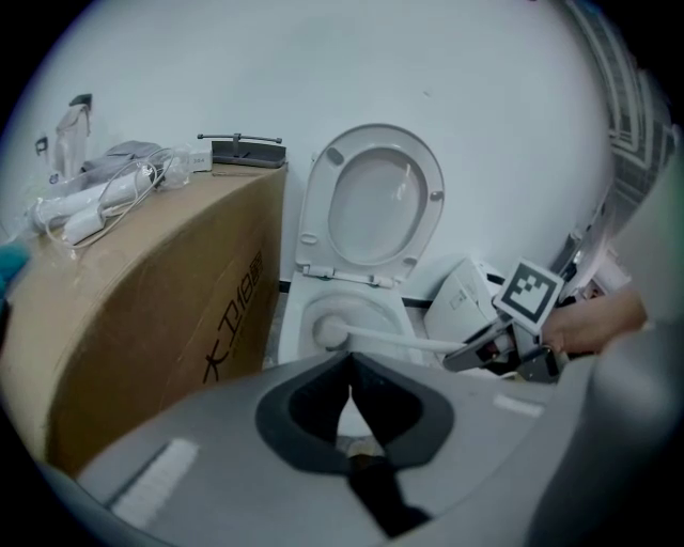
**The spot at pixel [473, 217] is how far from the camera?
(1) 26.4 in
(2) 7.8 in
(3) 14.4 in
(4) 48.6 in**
1

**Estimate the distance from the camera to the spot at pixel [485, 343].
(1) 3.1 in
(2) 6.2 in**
2

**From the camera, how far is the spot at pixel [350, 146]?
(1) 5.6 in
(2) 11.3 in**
2

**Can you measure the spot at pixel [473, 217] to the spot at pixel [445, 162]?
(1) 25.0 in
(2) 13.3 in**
2

